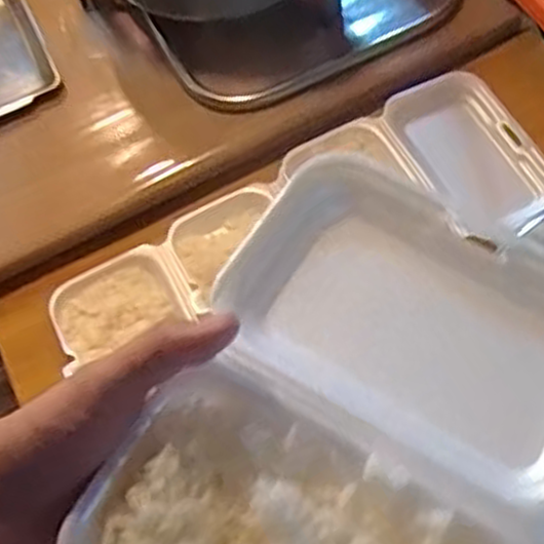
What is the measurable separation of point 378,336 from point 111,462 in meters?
0.123

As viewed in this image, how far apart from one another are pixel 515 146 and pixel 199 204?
0.304m

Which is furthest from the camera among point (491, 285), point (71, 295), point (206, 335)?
point (71, 295)

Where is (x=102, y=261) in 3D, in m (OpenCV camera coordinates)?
(-0.148, -0.011, 0.746)

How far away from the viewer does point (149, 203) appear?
776 millimetres

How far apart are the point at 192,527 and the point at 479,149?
522 mm

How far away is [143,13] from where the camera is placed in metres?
0.836

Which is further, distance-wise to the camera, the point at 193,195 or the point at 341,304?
the point at 193,195

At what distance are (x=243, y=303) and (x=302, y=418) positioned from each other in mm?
59

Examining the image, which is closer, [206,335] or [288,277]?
[206,335]

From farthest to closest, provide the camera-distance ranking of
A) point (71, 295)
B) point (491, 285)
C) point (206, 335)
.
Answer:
point (71, 295), point (491, 285), point (206, 335)

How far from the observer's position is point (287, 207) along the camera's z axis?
1.261 ft

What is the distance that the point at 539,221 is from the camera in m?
0.670

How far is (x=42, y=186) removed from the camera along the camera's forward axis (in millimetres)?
782

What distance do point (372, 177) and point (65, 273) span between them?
0.443m

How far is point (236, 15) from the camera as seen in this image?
84.1 centimetres

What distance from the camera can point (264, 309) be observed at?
0.369 metres

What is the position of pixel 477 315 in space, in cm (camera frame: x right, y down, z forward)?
(9.4, 2.0, 36.3)

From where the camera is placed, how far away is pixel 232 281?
1.203 feet

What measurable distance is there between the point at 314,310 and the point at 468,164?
0.420 m

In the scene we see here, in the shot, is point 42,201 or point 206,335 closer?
point 206,335

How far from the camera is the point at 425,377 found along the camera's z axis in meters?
0.356

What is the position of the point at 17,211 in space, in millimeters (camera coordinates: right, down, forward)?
(-228, -56, 774)
